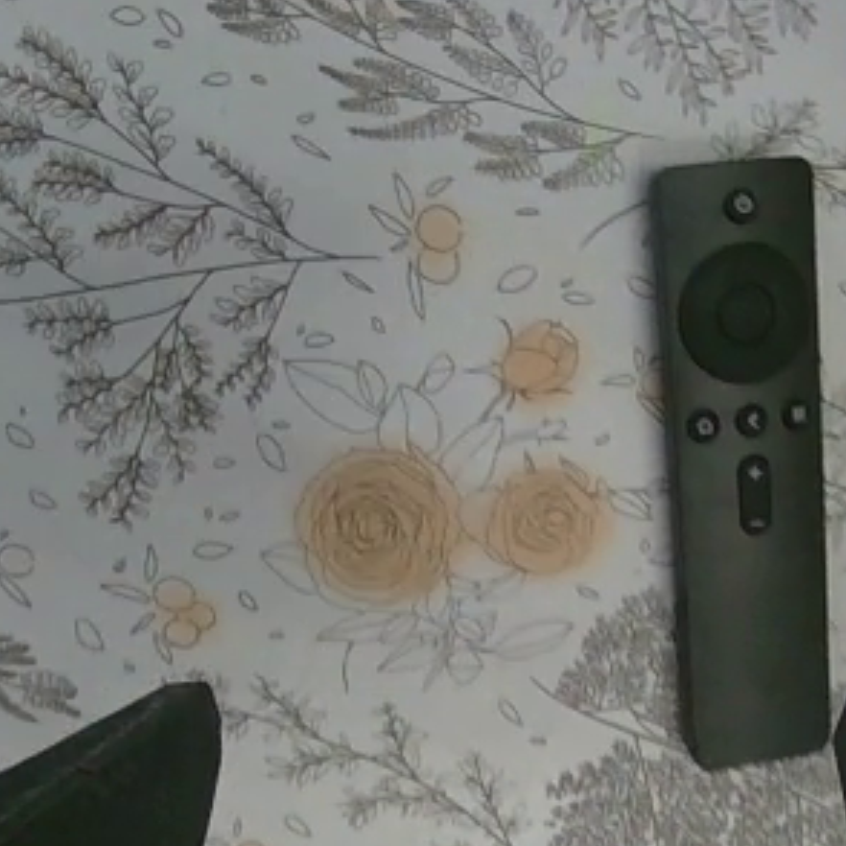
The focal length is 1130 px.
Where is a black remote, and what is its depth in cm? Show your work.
Position in the image: (738, 220)
Edge pixels: (730, 163), (752, 761)
Apparent size = √((752 - 730)² + (761 - 163)²) = 598 px
True size ≈ 14.7 cm
Distance = focal length × true size / apparent size = 1130 × 14.7 / 598 = 27.8 cm
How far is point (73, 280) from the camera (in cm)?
25.0
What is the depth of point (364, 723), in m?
0.29
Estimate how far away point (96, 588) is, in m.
0.27
